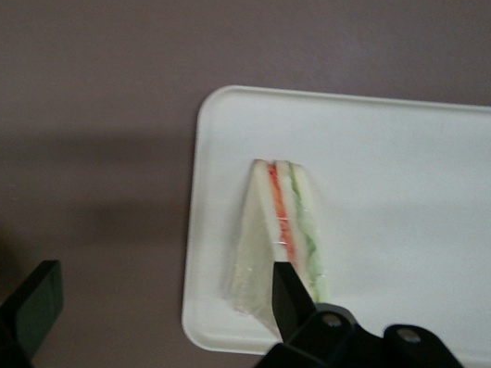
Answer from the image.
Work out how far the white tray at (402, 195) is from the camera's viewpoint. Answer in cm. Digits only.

34.7

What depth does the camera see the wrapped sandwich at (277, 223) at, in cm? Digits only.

30.0

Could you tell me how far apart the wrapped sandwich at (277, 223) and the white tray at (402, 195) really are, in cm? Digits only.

14.2

